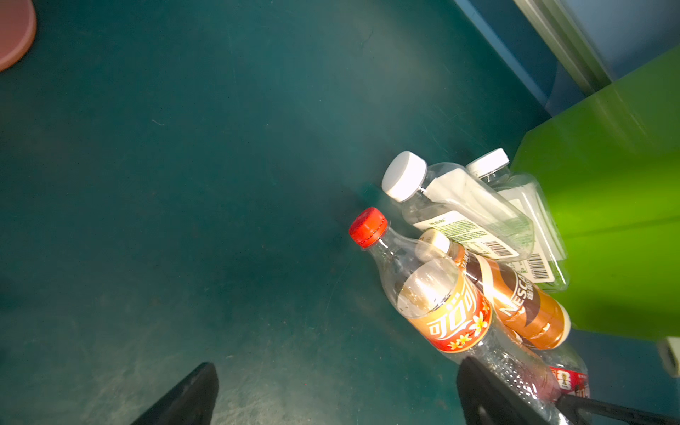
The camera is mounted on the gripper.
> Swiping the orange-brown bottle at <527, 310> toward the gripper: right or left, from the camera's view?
Left.
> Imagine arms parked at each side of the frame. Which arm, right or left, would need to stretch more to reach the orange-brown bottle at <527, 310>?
Left.
